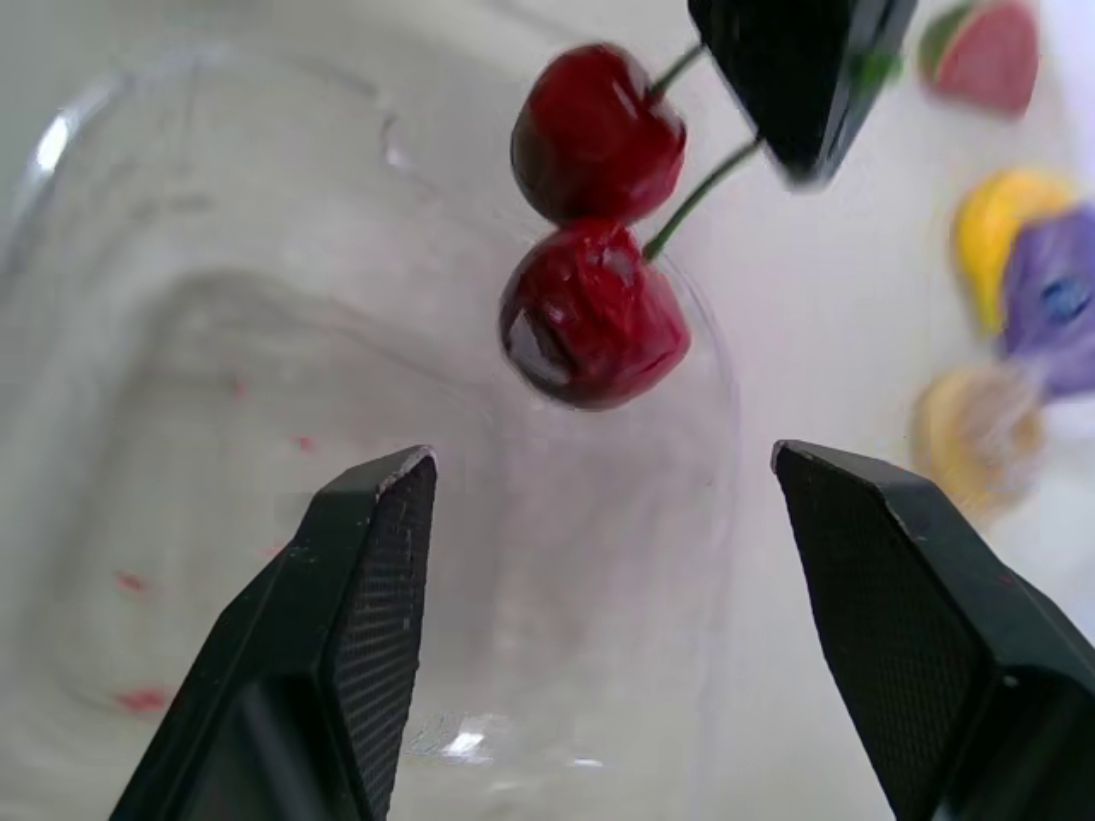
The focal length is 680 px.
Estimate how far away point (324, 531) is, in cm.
7.1
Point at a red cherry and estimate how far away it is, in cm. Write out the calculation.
Pixel: (599, 137)
Opposite edges: (514, 134), (685, 134)
Apparent size = 685 − 514 = 171 px
Actual size ≈ 2.9 cm
Distance = focal length × actual size / apparent size = 680 × 2.9 / 171 = 11.5 cm
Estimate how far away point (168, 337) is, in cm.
17.1
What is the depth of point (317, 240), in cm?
19.7
